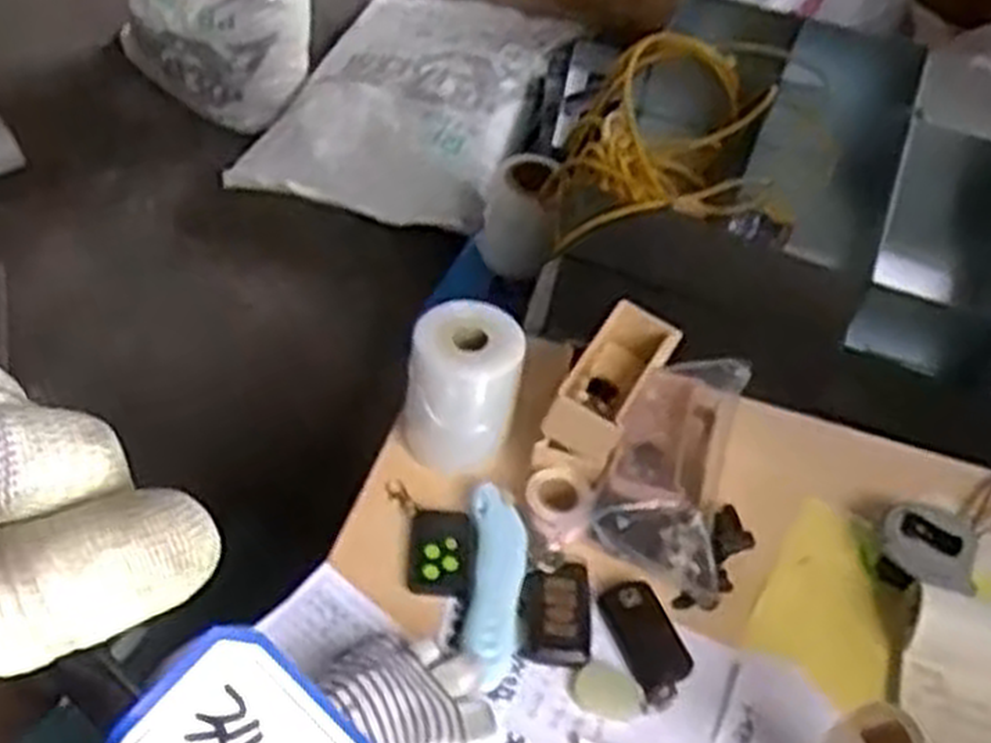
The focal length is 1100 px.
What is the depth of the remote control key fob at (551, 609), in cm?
68.9
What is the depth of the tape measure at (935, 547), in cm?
72.2
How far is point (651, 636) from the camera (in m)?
0.675
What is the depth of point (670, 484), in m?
0.723
